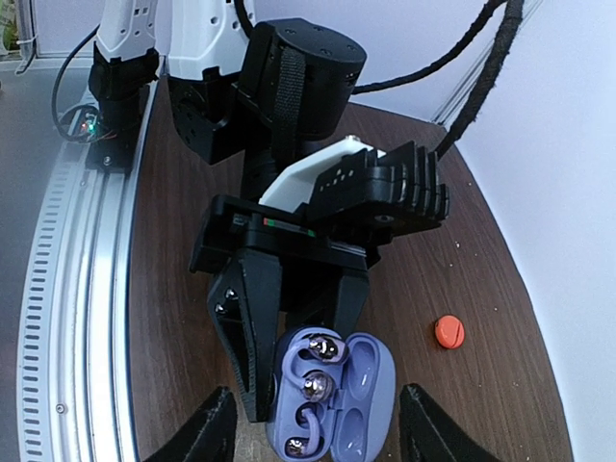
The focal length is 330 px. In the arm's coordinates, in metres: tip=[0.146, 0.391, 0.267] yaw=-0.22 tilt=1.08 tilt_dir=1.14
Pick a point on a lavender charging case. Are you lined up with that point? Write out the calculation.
Lavender charging case: pixel (356, 416)
Where the gripper would land if lowered straight down: (288, 410)
Offset right in the picture ≈ 0.027 m
Offset up in the picture ≈ -0.002 m
Picture right, in the arm's axes = (cos(yaw), sin(yaw)) = (cos(-0.22), sin(-0.22)) = (0.976, -0.218)
Picture up, in the arm's axes = (-sin(yaw), cos(yaw)) = (0.218, 0.976)
Move = offset right × picture right + offset up × picture up = 0.027 × (0.976, -0.218) + (-0.002) × (0.218, 0.976) = (0.026, -0.008) m
New position = tip + move = (0.146, 0.391) + (0.026, -0.008) = (0.172, 0.383) m
Distance to move = √(0.026² + (-0.008)²) = 0.027 m
Lined up (within 0.02 m)? 0.027 ≥ 0.02, so no
